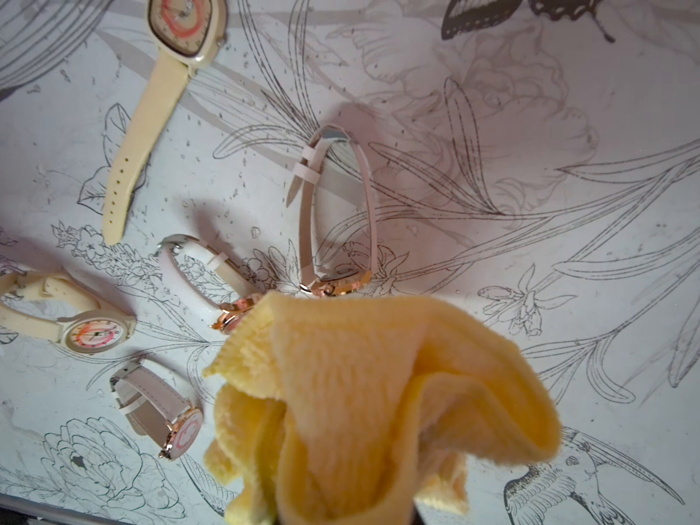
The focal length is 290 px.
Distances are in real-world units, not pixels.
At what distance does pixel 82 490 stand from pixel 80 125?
322 mm

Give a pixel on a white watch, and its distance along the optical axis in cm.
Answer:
(206, 276), 18.1 cm

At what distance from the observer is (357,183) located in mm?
150

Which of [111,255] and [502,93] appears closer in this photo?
[502,93]

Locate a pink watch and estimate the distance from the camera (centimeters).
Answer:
(336, 205), 15.5 centimeters

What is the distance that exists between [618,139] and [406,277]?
0.109 m

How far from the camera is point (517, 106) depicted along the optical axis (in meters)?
0.130

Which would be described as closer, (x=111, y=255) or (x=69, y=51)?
(x=69, y=51)

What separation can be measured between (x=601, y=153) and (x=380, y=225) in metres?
0.102

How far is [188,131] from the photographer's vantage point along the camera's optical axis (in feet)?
0.501

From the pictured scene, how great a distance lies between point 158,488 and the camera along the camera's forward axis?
10.44 inches

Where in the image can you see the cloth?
[365,400]

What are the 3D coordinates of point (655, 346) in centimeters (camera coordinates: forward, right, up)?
(15.8, 16.1, -4.1)

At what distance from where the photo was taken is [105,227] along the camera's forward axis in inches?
6.95

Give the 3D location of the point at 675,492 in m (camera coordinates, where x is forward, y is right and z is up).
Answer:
(0.189, 0.202, -0.133)

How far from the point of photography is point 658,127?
0.412ft

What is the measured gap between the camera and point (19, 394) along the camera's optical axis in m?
0.249

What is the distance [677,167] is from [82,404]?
407 mm

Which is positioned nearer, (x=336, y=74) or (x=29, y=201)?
(x=336, y=74)

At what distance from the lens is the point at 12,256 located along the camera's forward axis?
198 mm
